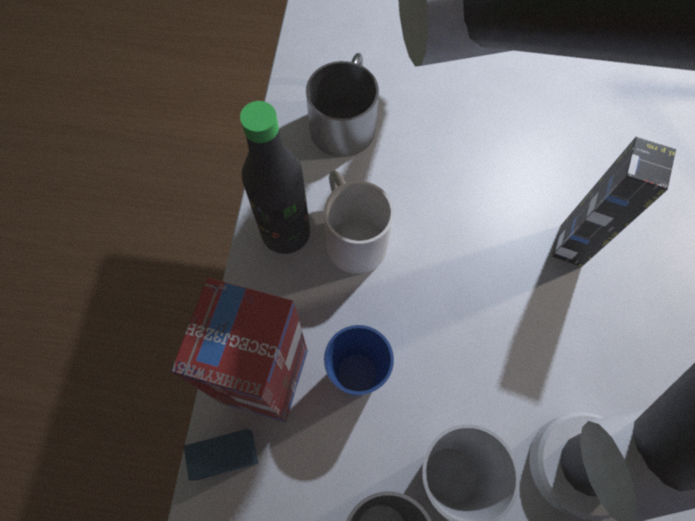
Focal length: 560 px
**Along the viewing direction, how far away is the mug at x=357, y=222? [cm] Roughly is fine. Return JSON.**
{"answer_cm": 68}

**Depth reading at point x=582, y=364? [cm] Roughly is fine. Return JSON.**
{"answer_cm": 62}

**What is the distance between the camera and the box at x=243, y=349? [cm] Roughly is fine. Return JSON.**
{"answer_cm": 44}

